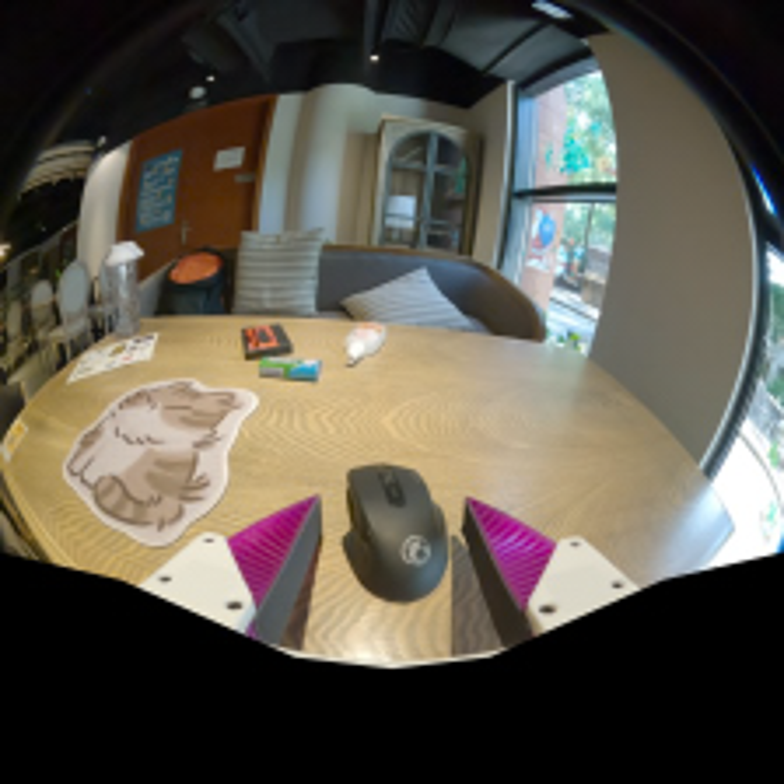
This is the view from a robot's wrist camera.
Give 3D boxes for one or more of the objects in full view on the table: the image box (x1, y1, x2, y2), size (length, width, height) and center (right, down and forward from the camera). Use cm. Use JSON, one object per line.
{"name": "black computer mouse", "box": [343, 466, 448, 602], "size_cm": [9.9, 6.3, 3.8], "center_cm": [-0.1, 9.6, 19.5]}

